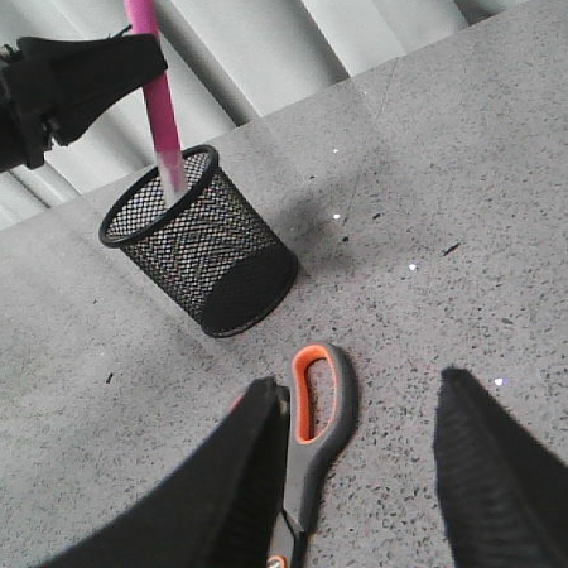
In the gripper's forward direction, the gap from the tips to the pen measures 28.3 centimetres.
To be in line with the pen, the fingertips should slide 12.2 centimetres left.
